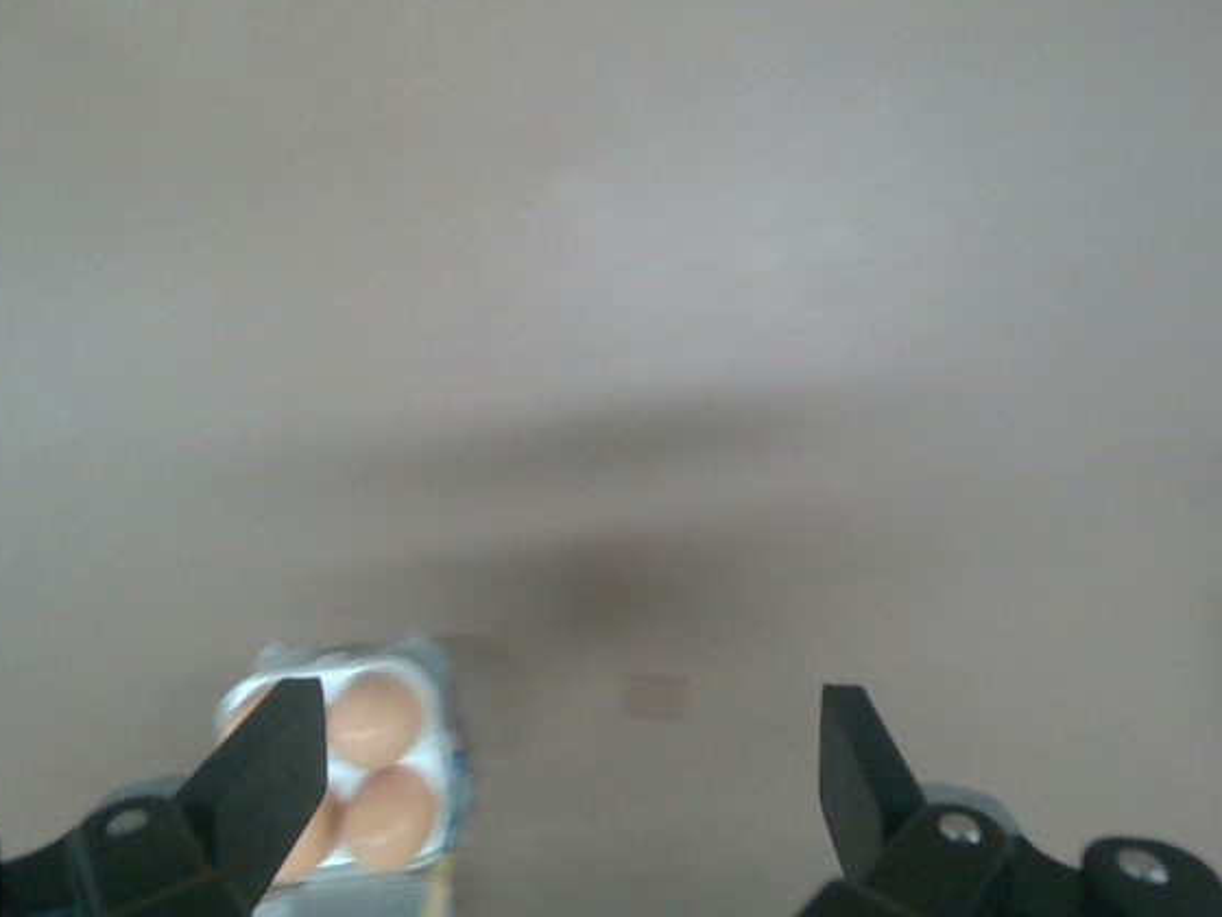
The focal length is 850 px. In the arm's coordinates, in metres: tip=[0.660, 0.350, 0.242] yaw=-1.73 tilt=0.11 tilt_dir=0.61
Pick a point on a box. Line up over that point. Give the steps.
Box: pixel (415, 682)
Spot straight below the gripper: (647, 500)
Error right in the image: about -0.110 m
Error up in the image: about -0.085 m
Image right, in the arm's axes = (cos(yaw), sin(yaw)) = (cos(-1.73), sin(-1.73)) = (-0.159, -0.987)
Image up, in the arm's axes = (-sin(yaw), cos(yaw)) = (0.987, -0.159)
Move = error right * image right + error up * image up = -0.110 * (-0.159, -0.987) + (-0.085) * (0.987, -0.159) = (-0.066, 0.122) m
Goal = tip + move = (0.660, 0.350) + (-0.066, 0.122) = (0.594, 0.472) m
Length of the move = sqrt((-0.066)^2 + 0.122^2) = 0.139 m
Lined up before moving (within 0.02 m)? 0.139 >= 0.02, so no
